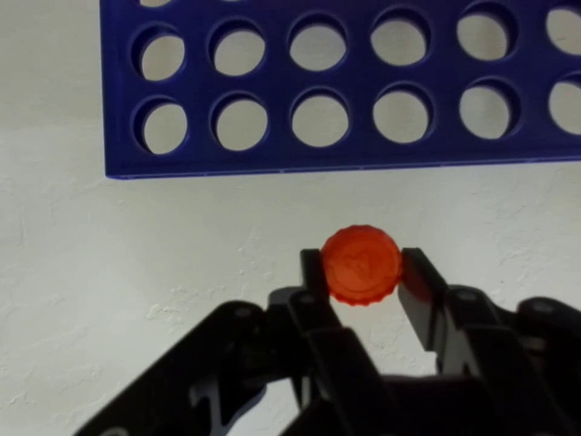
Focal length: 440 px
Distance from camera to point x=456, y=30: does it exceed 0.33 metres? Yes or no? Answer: no
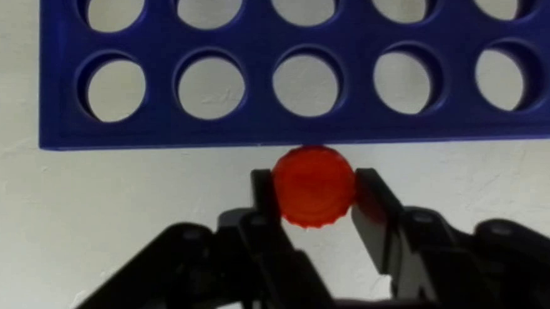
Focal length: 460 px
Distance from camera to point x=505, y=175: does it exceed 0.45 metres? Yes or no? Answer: no
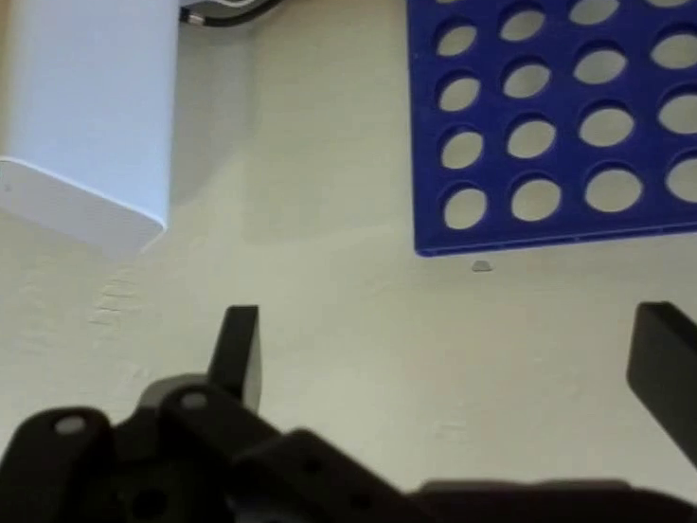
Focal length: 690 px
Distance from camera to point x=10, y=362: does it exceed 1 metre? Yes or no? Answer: no
